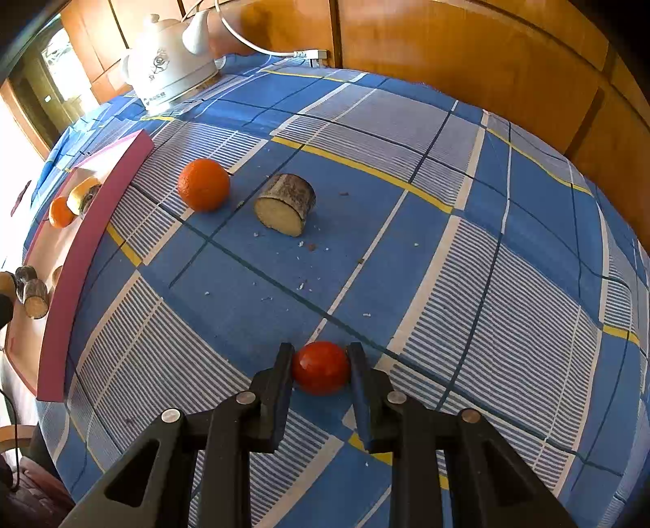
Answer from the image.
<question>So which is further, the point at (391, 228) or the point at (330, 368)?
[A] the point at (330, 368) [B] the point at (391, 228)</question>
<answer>[B]</answer>
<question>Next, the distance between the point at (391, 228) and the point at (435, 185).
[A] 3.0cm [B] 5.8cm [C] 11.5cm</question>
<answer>[B]</answer>
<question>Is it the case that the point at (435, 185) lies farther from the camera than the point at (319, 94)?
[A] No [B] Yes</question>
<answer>[A]</answer>
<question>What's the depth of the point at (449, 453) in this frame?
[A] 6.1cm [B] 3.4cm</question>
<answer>[A]</answer>
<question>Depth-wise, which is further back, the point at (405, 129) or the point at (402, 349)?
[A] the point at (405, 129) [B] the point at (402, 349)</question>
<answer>[A]</answer>
